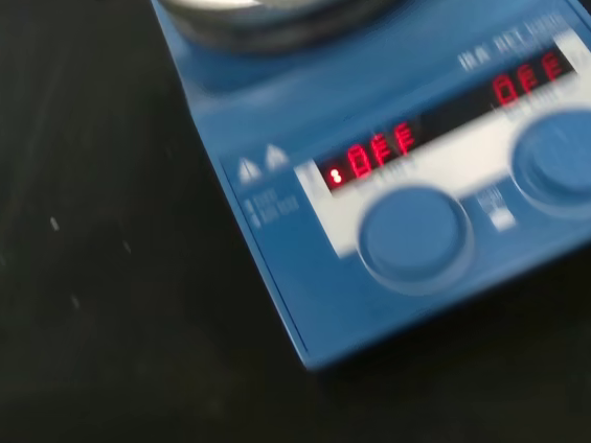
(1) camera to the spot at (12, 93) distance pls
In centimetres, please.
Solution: 45.5 cm
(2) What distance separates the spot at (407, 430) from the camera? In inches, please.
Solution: 10.0 in
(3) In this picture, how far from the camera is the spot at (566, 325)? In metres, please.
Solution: 0.257 m
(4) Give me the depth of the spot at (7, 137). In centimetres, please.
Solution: 42.7 cm
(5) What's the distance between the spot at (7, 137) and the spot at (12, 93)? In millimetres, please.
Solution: 45 mm
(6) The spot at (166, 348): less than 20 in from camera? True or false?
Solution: True
